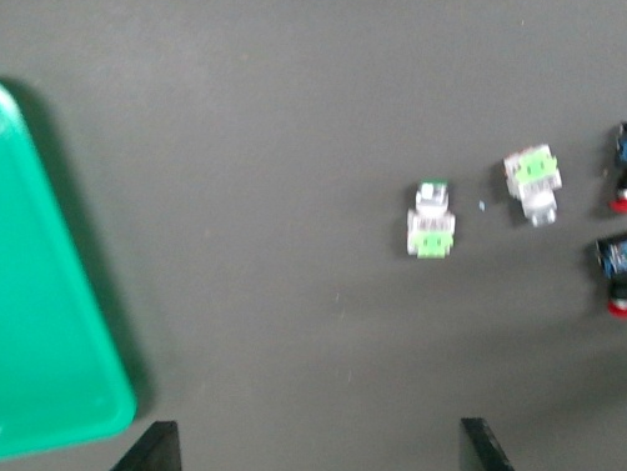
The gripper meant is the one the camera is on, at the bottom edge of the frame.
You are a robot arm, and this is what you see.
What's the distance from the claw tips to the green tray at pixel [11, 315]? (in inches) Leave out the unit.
16.3
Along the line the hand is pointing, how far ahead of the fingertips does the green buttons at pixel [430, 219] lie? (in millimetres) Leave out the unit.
259
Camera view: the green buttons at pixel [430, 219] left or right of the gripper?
right
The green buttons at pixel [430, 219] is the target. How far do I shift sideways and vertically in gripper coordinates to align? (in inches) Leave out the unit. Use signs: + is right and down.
3.0, -3.2
